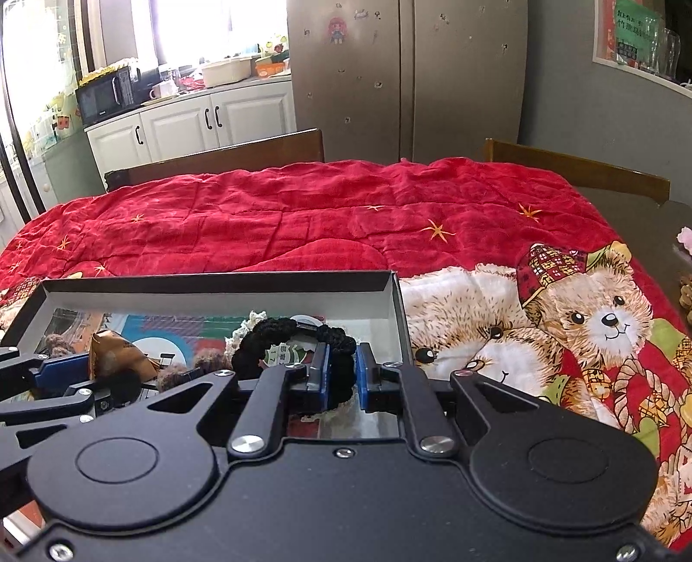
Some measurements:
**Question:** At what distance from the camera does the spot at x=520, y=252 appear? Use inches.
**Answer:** 9.9in

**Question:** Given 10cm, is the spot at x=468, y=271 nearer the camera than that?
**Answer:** no

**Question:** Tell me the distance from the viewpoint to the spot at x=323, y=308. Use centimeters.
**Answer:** 20.3cm

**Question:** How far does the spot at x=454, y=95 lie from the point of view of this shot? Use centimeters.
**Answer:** 103.2cm

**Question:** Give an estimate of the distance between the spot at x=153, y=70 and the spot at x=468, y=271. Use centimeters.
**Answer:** 206.6cm

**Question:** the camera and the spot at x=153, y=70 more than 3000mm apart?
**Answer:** no

